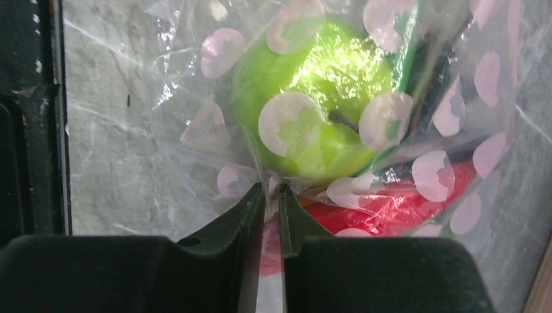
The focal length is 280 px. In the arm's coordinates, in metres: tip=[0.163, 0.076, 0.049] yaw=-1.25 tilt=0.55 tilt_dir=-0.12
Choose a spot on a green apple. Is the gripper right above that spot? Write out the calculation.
Green apple: at (321, 81)
Where the gripper would land: (255, 158)
Offset right in the image ≈ 0.017 m
Offset up in the image ≈ 0.058 m
Image right, in the arm's axes = (cos(yaw), sin(yaw)) = (cos(-1.25), sin(-1.25)) = (0.315, -0.949)
Image up, in the arm's axes = (-sin(yaw), cos(yaw)) = (0.949, 0.315)
Move = offset right × image right + offset up × image up = 0.017 × (0.315, -0.949) + 0.058 × (0.949, 0.315) = (0.060, 0.002) m
New position = tip + move = (0.163, 0.076) + (0.060, 0.002) = (0.223, 0.078) m
Length of the move = √(0.060² + 0.002²) = 0.060 m
Lined up (within 0.02 m)? 0.060 ≥ 0.02, so no
